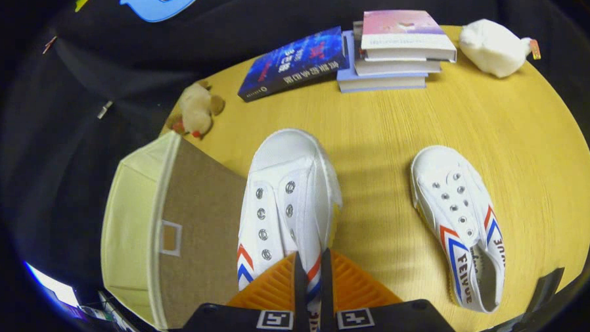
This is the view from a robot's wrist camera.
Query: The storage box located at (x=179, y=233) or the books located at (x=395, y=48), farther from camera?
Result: books
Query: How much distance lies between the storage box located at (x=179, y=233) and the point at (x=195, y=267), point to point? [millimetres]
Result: 52
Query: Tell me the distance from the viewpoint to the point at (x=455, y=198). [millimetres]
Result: 188
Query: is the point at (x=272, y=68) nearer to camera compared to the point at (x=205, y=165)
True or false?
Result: false
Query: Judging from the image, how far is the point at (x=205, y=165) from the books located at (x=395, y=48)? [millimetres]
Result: 353
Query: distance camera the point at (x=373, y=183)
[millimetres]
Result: 285
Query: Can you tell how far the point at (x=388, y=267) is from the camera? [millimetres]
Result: 223
